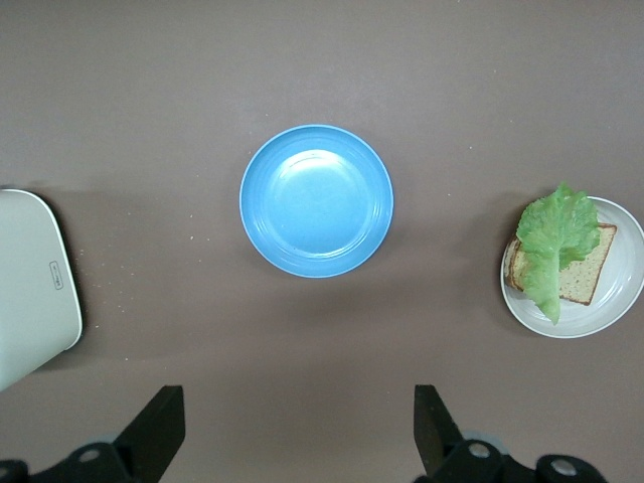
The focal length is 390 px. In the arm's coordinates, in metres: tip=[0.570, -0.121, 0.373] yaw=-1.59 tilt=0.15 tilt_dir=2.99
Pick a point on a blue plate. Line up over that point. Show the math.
Blue plate: pixel (316, 195)
Where the gripper would land: (322, 228)
Gap right in the picture ≈ -0.008 m
Gap up in the picture ≈ 0.044 m
Picture right, in the arm's axes = (cos(yaw), sin(yaw)) = (cos(-1.59), sin(-1.59)) = (-0.019, -1.000)
Picture up, in the arm's axes = (-sin(yaw), cos(yaw)) = (1.000, -0.019)
Move = gap right × picture right + gap up × picture up = -0.008 × (-0.019, -1.000) + 0.044 × (1.000, -0.019) = (0.044, 0.007) m
New position = tip + move = (0.570, -0.121) + (0.044, 0.007) = (0.614, -0.114) m
Distance to move = √(0.044² + 0.007²) = 0.045 m
Lined up already (within 0.02 m)? 0.045 ≥ 0.02, so no
